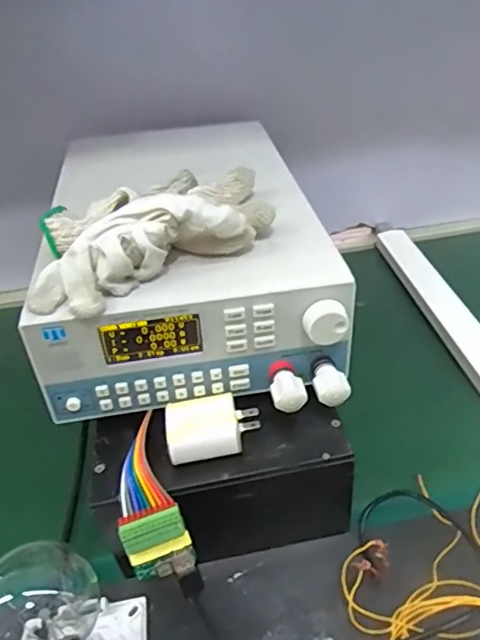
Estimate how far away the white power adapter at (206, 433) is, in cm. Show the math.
Edges: (165, 433), (258, 416)
True size: about 6.6 cm
Apparent size = sqrt((258 - 165)^2 + (433 - 416)^2) = 95 px
Focal length: about 540 px
Depth = focal length * true size / apparent size = 540 * 6.6 / 95 = 37.5 cm
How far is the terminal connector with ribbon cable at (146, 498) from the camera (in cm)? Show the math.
Edges: (145, 414), (193, 571)
True size: about 10.9 cm
Apparent size = sqrt((193 - 145)^2 + (571 - 414)^2) = 164 px
Depth = focal length * true size / apparent size = 540 * 10.9 / 164 = 35.9 cm
